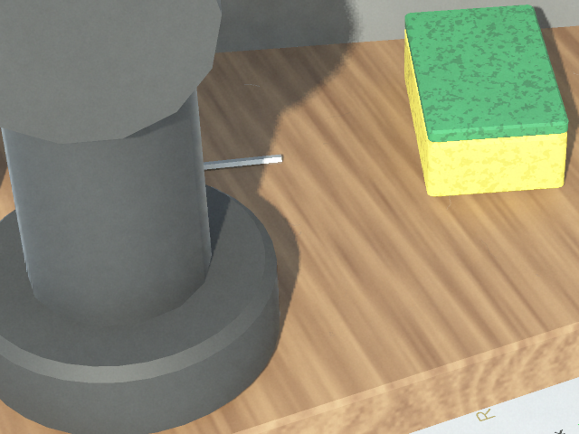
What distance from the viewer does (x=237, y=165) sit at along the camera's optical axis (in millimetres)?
749

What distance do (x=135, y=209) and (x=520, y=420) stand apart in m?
0.965

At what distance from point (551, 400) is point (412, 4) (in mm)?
784

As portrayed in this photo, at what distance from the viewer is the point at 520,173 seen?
72.4 centimetres

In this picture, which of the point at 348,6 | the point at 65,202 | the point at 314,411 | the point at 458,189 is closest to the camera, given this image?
the point at 65,202

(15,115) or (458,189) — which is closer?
(15,115)

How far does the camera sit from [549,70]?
2.416 feet

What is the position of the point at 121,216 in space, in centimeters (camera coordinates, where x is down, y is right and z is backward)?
(0.0, -5.6, -59.8)

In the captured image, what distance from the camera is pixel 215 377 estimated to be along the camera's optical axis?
62.9 centimetres

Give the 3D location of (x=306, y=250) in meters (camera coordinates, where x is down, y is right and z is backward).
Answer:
(0.013, 0.007, -0.709)

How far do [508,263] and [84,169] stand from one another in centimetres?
19.3

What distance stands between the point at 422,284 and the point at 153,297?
118mm

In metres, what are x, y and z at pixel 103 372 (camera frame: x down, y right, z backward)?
(0.053, -0.064, -0.614)

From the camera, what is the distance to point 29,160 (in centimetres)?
59.1

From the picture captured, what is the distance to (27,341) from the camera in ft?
2.050

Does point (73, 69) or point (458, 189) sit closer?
point (73, 69)

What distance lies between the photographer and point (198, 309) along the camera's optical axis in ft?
2.079

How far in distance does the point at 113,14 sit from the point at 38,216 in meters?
0.103

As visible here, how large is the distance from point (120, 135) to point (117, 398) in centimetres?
10.7

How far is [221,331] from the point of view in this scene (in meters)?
0.625

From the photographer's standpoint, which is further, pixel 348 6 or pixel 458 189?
pixel 348 6

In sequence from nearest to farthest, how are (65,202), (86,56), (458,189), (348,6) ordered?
1. (86,56)
2. (65,202)
3. (458,189)
4. (348,6)

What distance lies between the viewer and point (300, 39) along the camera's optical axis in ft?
2.673
